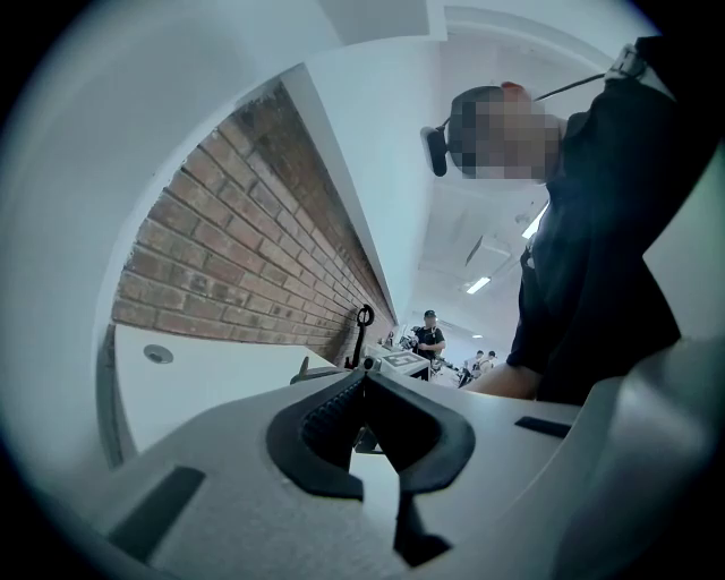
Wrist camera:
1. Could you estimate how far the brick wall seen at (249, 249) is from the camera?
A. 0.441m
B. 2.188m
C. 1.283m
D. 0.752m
A
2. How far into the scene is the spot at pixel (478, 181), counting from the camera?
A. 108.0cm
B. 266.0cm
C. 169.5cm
C
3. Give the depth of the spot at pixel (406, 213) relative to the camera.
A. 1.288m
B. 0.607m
A
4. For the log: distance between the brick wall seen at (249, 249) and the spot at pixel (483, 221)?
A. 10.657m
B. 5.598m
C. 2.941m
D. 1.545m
C
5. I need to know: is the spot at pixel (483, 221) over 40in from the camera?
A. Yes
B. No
A
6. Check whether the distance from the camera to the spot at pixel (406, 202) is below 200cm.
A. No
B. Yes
B
